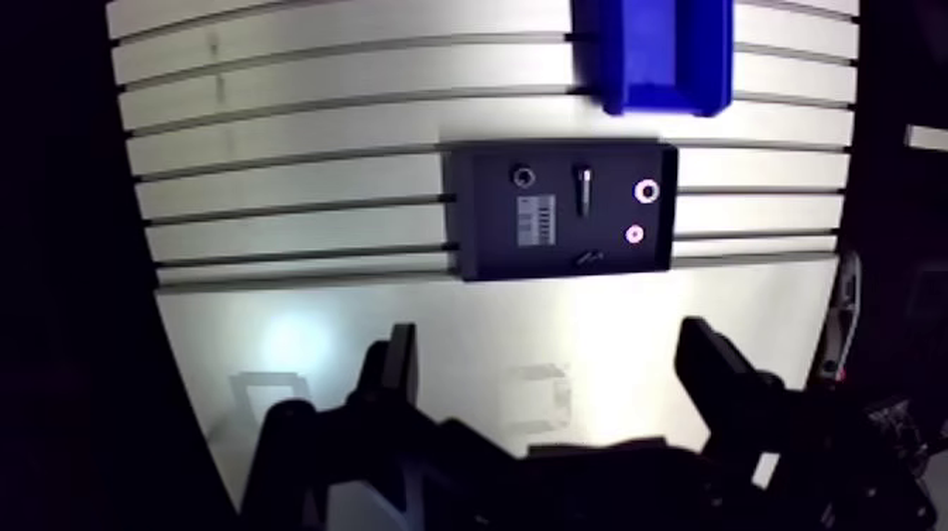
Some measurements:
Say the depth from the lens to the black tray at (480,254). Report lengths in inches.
20.9 in
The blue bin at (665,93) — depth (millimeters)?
456 mm
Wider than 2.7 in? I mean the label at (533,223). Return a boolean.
false
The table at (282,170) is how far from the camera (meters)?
0.503 m
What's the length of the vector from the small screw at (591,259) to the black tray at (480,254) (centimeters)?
11.2 cm
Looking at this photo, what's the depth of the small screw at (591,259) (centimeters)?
53.0 cm
